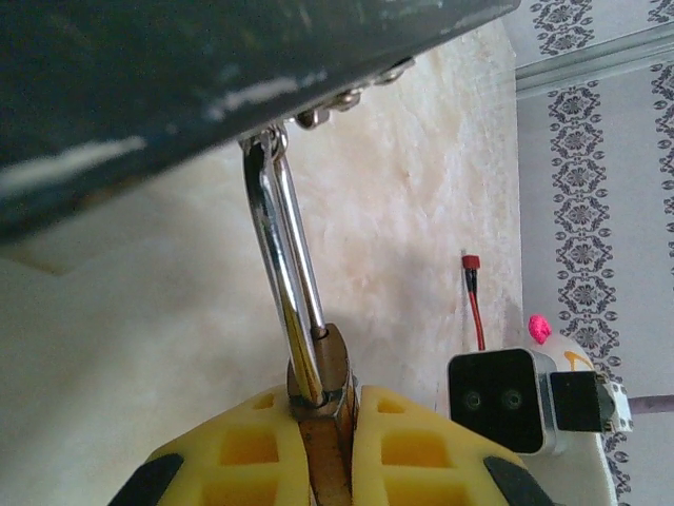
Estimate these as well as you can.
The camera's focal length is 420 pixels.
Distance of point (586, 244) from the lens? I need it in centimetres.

59.6 cm

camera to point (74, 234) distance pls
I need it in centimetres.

9.7 cm

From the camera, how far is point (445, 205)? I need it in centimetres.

32.0 cm

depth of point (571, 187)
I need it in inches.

24.5 in

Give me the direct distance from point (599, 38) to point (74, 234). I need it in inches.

29.6 in

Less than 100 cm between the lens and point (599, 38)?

Yes

